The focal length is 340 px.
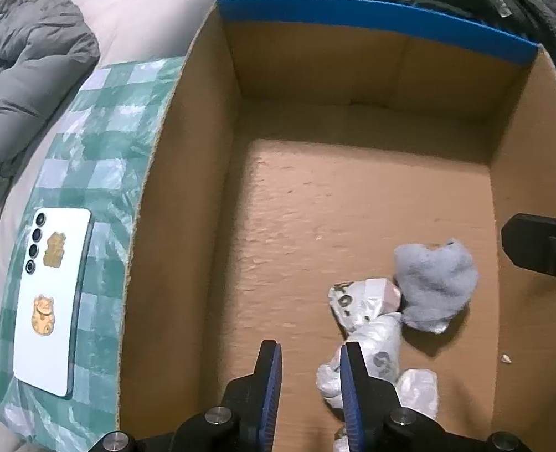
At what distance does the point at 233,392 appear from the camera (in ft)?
0.291

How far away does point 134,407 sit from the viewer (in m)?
0.122

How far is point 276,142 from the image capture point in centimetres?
26.7

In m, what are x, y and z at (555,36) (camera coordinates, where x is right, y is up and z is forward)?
(0.364, 0.278, 0.293)

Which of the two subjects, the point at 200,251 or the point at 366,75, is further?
the point at 366,75

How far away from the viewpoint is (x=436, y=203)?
0.791ft

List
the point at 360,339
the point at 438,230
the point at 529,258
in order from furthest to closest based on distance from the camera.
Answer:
the point at 438,230
the point at 360,339
the point at 529,258

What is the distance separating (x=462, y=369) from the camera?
0.201m

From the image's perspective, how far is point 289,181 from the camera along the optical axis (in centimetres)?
25.5

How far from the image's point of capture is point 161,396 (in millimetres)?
150

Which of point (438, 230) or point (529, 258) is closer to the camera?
point (529, 258)

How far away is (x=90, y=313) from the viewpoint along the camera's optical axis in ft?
0.771

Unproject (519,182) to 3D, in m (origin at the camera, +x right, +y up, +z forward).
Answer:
(0.172, 0.036, 0.198)

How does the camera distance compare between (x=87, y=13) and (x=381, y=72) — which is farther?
(x=87, y=13)

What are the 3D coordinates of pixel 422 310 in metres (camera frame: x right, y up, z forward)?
(0.086, -0.049, 0.185)

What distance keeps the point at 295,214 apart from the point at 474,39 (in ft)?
0.592

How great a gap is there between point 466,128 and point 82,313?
0.357 m

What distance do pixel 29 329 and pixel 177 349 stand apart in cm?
17.3

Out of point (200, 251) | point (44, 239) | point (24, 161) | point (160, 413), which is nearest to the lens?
point (160, 413)

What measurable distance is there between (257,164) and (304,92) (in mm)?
72

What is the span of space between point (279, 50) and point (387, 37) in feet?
0.248

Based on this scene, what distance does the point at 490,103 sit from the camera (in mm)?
225

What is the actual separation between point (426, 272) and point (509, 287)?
88 millimetres
